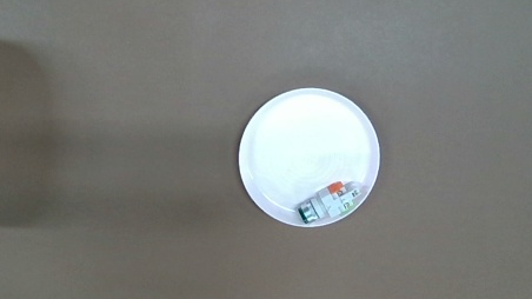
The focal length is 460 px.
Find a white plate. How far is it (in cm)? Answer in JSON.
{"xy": [307, 139], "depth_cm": 60.6}
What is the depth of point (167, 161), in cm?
62.0
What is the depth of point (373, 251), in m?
0.633
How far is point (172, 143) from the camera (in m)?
0.616
